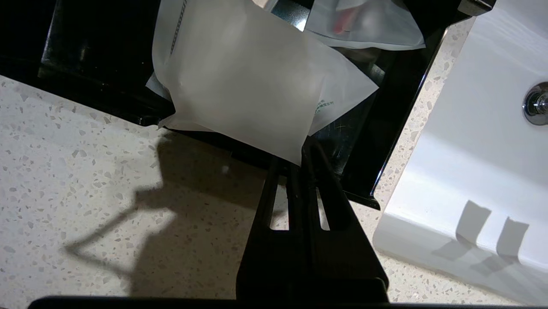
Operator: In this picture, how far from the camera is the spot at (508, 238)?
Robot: About 392 millimeters.
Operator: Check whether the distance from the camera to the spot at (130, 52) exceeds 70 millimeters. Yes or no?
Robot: Yes.
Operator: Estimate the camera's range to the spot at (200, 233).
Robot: About 202 millimeters.
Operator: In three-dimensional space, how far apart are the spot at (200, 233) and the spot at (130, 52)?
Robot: About 127 millimeters.
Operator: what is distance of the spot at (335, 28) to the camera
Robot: About 165 millimeters.
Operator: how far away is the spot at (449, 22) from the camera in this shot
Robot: About 141 millimeters.
